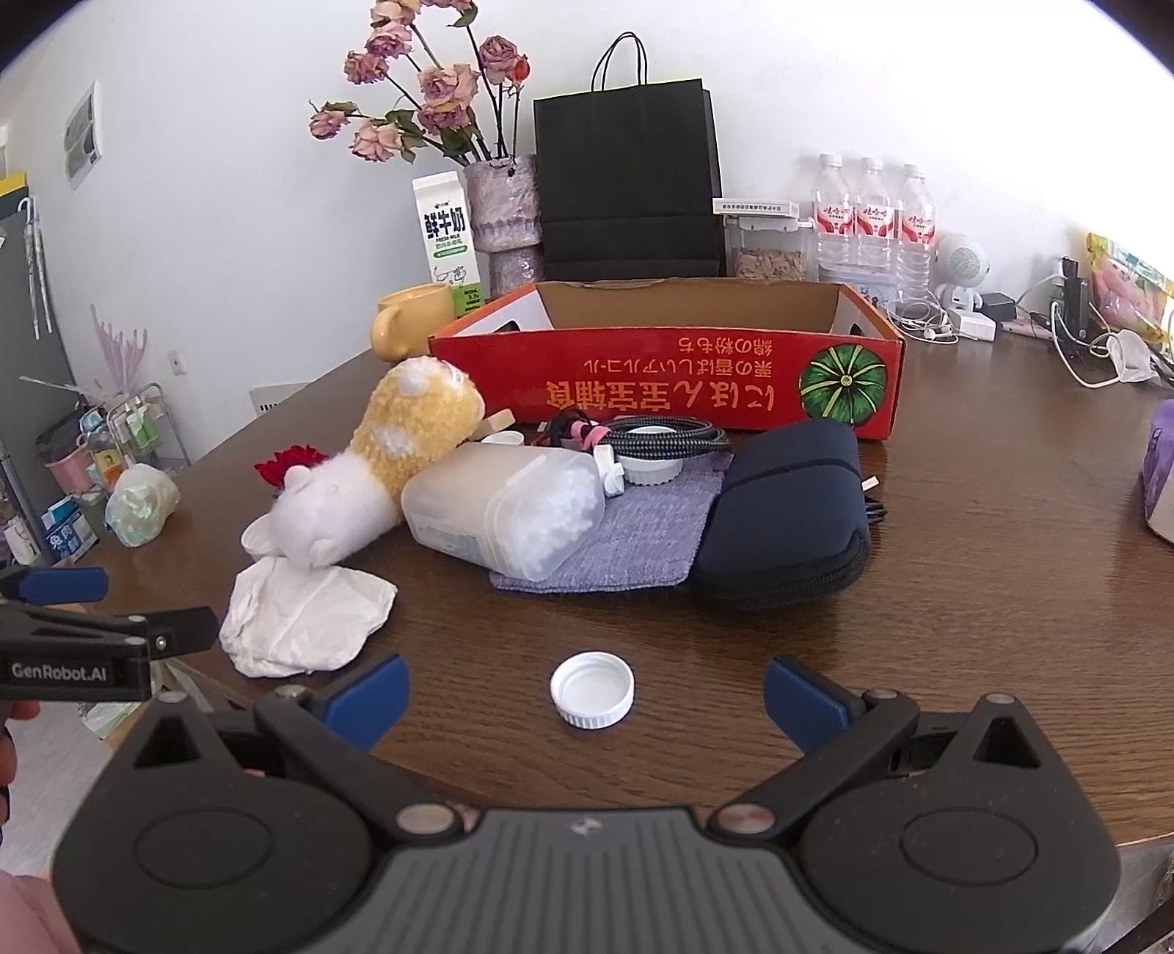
Filling the blank in 'the plush toy is to the ___ of the small white cap at 593,687', which word makes it true, right or left?

Left

If the plush toy rolls and bumps the dark pouch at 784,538, does the dark pouch get pushed left or right as the camera sees it?

Right

Using top-left origin pixel coordinates, which of the dark pouch or the small white cap at 593,687 has the maximum vertical coordinate?

The small white cap

If the left and right halves of the photo were swapped, would the dark pouch end up in the right half?

No

